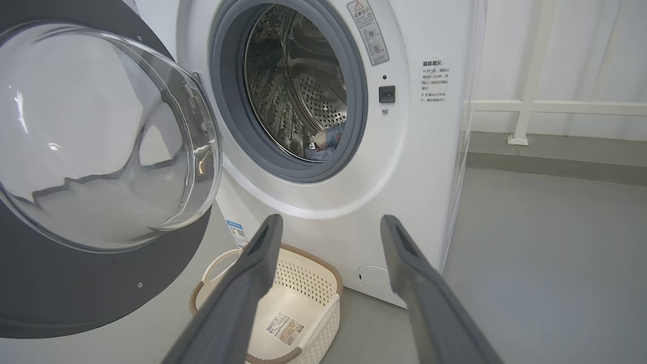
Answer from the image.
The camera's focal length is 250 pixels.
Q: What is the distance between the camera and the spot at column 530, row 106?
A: From where the picture was taken, the spot at column 530, row 106 is about 708 mm away.
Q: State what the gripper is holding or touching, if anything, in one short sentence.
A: The gripper isn't holding anything.
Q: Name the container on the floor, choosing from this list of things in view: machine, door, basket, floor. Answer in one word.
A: Basket
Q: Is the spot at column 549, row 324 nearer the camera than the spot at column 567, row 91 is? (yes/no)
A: Yes
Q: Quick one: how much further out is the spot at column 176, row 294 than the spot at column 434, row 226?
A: Relative to the spot at column 434, row 226, the spot at column 176, row 294 is further back by 281 mm.
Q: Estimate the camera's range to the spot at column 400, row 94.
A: Seen from the camera, the spot at column 400, row 94 lies at a depth of 309 mm.
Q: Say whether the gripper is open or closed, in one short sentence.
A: The gripper is open.
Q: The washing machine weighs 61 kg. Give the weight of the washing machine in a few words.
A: 61 kg
